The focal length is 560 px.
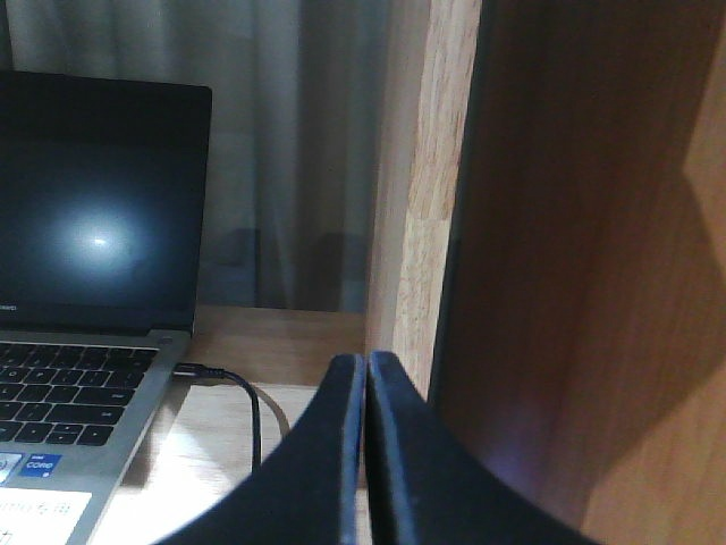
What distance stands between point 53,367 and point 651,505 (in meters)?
0.402

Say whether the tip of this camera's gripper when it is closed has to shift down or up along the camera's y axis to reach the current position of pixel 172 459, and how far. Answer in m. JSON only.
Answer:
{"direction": "down", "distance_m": 0.100}

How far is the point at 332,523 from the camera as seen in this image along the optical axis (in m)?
0.061

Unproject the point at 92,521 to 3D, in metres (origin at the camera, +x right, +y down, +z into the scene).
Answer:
(-0.143, 0.144, 0.300)

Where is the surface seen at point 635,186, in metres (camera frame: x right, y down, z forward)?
(0.171, -0.041, 0.354)

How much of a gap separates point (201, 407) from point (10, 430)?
11.5cm

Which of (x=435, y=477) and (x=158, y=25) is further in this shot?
(x=158, y=25)

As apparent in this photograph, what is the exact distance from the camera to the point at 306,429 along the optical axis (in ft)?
0.281

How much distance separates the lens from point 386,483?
0.260ft

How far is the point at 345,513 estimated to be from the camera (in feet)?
0.209

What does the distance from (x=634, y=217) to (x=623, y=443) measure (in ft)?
0.467

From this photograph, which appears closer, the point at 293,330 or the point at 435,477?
the point at 435,477

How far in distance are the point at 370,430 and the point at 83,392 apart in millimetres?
345

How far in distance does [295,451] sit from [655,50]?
355 mm

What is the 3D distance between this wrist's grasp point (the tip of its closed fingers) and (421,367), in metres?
0.151

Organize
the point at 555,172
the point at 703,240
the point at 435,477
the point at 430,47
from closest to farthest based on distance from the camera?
the point at 435,477
the point at 430,47
the point at 703,240
the point at 555,172

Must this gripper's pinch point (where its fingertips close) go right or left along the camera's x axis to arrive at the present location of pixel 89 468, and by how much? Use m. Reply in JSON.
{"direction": "left", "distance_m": 0.159}

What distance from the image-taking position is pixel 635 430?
1.124 feet

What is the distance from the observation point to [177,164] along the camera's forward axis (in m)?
0.495

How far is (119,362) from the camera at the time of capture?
42.0cm

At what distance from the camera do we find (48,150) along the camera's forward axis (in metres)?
0.481

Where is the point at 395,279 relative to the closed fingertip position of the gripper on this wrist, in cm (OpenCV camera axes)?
(1.5, -1.7, 14.2)

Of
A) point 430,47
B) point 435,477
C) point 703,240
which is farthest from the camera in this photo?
point 703,240

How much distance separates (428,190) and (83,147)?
14.70 inches

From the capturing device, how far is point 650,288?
1.091ft

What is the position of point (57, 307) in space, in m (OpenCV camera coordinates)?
(-0.258, 0.047, 0.478)
